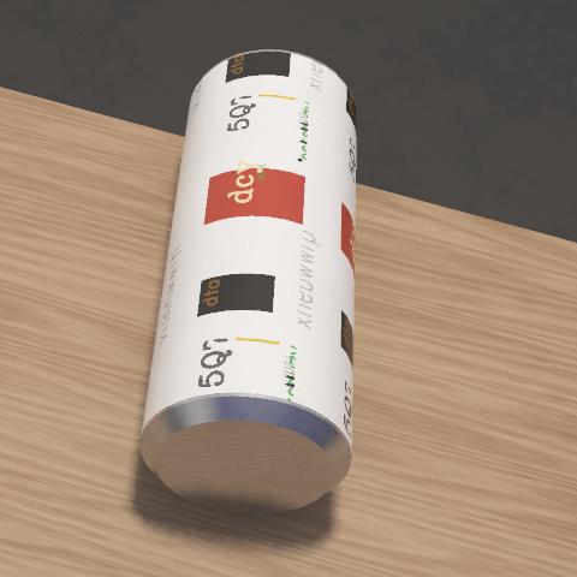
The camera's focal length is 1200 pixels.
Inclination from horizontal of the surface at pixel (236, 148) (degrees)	26
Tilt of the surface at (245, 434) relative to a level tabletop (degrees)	90
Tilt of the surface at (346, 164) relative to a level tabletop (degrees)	56
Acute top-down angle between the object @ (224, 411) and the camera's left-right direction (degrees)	87
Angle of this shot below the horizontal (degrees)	50
